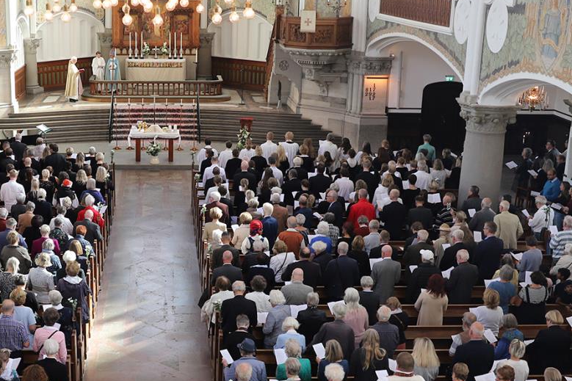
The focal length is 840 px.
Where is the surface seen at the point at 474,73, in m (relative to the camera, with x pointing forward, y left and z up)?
(16.01, -3.36, 2.12)

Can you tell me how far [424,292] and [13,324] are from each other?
495cm

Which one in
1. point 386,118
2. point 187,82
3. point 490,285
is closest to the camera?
point 490,285

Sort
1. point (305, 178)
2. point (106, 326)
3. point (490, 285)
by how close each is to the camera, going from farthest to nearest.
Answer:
point (305, 178) > point (106, 326) > point (490, 285)

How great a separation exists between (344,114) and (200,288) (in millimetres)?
11776

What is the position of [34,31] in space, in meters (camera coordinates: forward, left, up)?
(29.04, 8.86, 5.64)

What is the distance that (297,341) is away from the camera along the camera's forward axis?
316 inches

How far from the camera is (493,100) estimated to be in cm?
1569

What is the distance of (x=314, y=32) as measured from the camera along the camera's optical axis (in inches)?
941

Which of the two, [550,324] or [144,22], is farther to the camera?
[144,22]

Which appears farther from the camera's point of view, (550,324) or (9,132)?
(9,132)

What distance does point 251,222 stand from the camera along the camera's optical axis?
40.9ft

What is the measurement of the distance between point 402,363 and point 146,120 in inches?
790

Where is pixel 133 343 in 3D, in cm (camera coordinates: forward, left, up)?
(1221, 224, -226)

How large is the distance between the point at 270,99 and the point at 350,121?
14.1ft

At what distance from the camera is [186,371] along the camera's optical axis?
37.6 ft

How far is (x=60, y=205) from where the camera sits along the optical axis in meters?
13.1

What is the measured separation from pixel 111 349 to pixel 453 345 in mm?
5007

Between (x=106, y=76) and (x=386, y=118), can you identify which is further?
(x=106, y=76)

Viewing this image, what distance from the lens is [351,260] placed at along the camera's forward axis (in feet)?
36.2

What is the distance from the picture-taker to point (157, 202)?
19.5 metres

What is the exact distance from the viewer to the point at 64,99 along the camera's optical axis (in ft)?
94.1

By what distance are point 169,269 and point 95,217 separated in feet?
6.50
